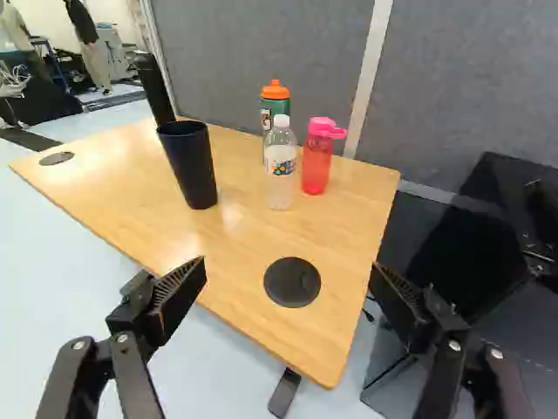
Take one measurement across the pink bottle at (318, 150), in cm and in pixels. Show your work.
True size ≈ 17.4 cm
Edges: (303, 191), (331, 119)
Size in pixels = √((331 - 303)² + (191 - 119)²) = 77 px
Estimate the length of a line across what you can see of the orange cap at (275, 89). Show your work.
True size ≈ 6.3 cm
Edges: (261, 89), (288, 89)
Size in pixels = 288 - 261 = 27 px
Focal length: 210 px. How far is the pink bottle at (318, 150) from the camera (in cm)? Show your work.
Distance = focal length × true size / size in pixels = 210 × 17.4 / 77 = 47.5 cm
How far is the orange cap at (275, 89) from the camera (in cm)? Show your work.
Distance = focal length × true size / size in pixels = 210 × 6.3 / 27 = 49.0 cm
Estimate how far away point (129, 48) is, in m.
5.230
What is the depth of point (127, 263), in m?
1.121
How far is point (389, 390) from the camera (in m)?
0.658
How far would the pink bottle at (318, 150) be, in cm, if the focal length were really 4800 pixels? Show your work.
Distance = focal length × true size / size in pixels = 4800 × 17.4 / 77 = 1084.7 cm
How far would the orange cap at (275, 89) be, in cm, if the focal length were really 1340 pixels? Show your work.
Distance = focal length × true size / size in pixels = 1340 × 6.3 / 27 = 312.7 cm
